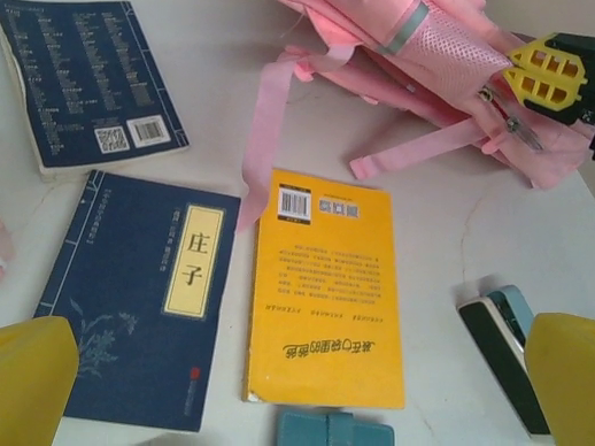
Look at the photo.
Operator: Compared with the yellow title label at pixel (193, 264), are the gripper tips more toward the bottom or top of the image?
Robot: bottom
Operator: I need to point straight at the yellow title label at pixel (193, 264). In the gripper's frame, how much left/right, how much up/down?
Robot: 8.4 cm to the left; 15.9 cm down
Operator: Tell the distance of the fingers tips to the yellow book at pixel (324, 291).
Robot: about 33.0 cm
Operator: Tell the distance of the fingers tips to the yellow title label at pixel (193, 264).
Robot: about 29.3 cm
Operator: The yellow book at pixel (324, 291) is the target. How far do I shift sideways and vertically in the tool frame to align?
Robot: 2.6 cm to the right; 20.7 cm down
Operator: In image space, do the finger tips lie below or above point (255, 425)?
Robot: above
